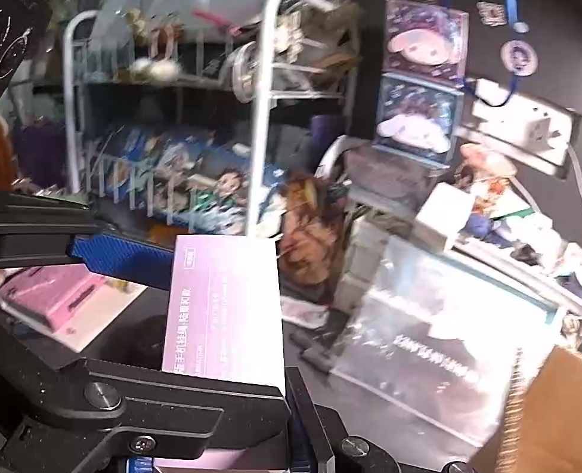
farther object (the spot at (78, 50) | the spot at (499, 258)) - The spot at (78, 50)
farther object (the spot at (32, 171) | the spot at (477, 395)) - The spot at (32, 171)
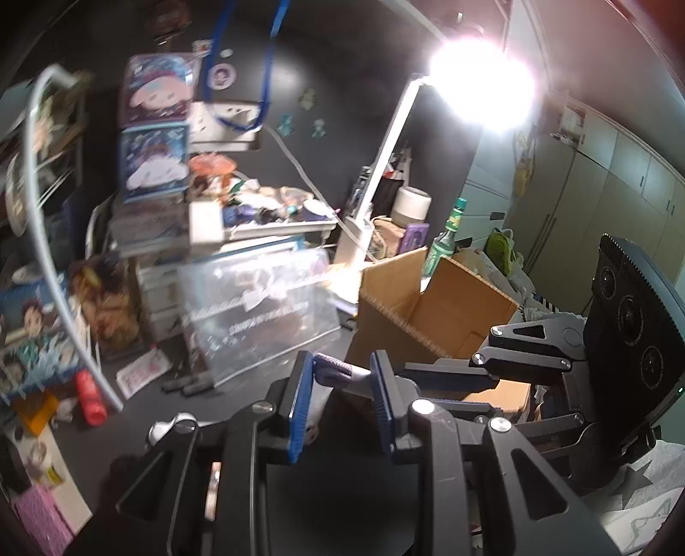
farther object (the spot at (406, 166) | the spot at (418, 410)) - The spot at (406, 166)
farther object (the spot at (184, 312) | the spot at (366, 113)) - The spot at (366, 113)
